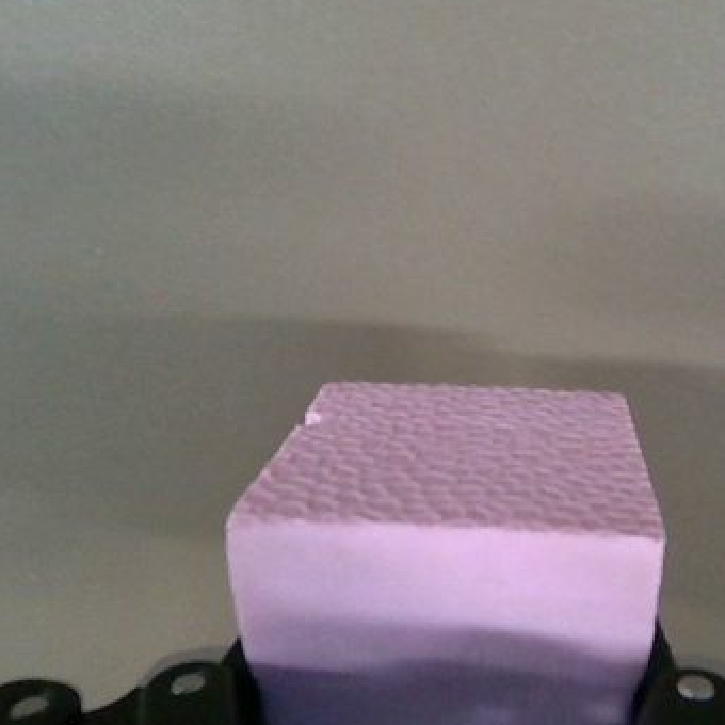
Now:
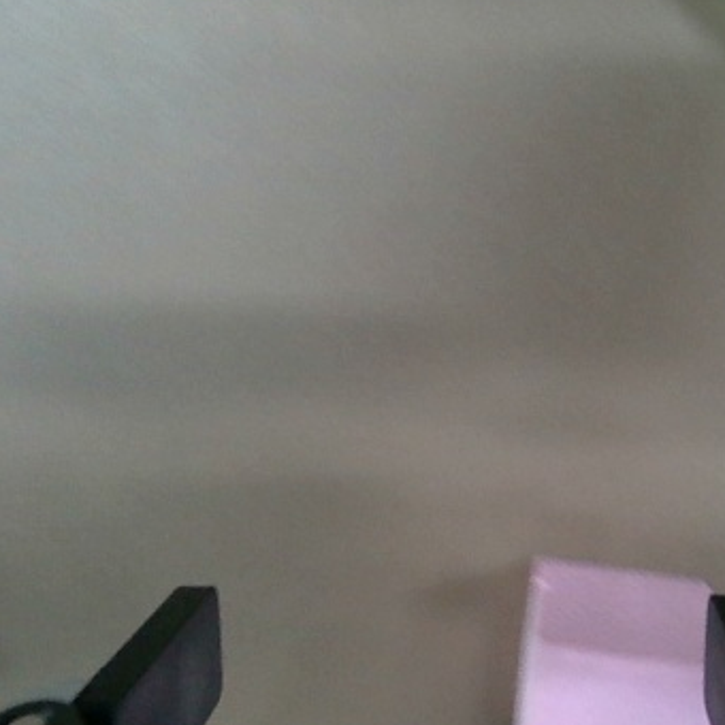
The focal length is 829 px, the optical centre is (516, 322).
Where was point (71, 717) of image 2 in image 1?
on the gripper
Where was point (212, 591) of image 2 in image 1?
on the gripper
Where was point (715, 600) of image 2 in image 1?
on the gripper
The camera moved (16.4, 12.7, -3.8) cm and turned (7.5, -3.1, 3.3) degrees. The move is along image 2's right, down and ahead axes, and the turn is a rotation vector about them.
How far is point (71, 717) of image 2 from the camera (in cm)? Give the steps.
Same point in image 1: it moves with the camera, so can't triangulate
Depth by eye ≈ 10.7 cm
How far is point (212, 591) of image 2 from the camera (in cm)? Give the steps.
Same point in image 1: it moves with the camera, so can't triangulate
Depth by eye ≈ 14.7 cm
